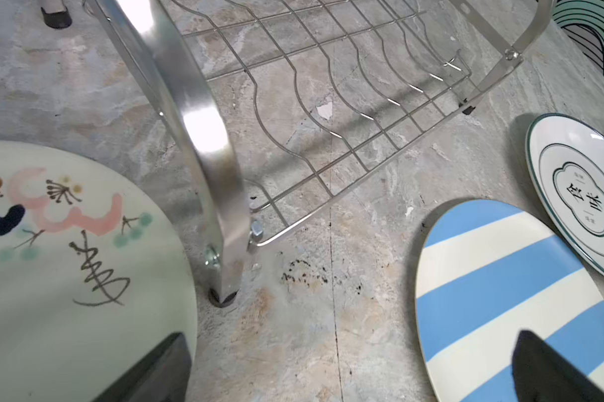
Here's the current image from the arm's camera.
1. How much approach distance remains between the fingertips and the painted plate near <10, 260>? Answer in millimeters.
68 mm.
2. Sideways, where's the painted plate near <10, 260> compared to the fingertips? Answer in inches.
Left by 6.7 in.
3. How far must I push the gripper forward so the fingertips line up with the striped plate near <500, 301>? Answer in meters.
0.133 m.
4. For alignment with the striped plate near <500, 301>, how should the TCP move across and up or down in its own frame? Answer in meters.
Right by 0.125 m, then down by 0.138 m.
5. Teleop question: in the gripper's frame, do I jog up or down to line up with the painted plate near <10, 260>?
Down.
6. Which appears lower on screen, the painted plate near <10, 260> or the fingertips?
The fingertips.
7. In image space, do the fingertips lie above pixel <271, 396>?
Yes.
